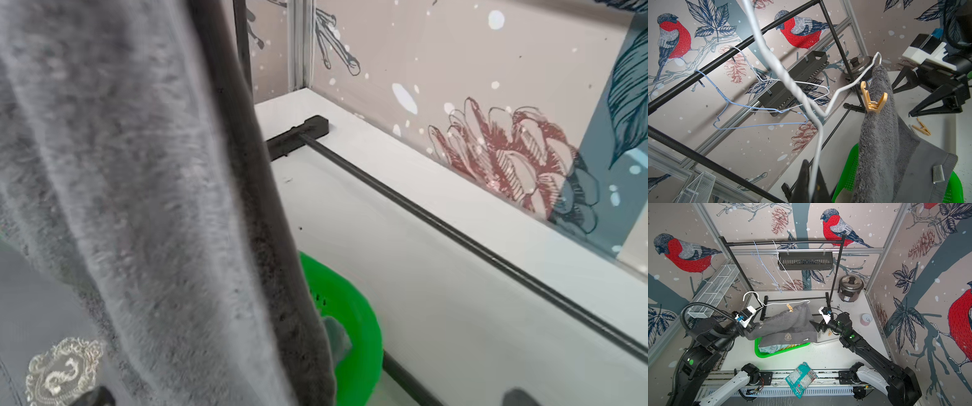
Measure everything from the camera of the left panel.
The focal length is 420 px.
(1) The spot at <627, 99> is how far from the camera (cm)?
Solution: 48.7 centimeters
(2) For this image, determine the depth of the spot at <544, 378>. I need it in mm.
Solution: 402 millimeters
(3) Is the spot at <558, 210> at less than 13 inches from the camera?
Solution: No
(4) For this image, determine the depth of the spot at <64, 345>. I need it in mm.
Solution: 281 millimeters
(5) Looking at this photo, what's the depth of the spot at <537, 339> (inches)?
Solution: 17.0 inches
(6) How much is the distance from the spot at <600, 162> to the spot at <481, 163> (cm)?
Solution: 16.2 centimeters
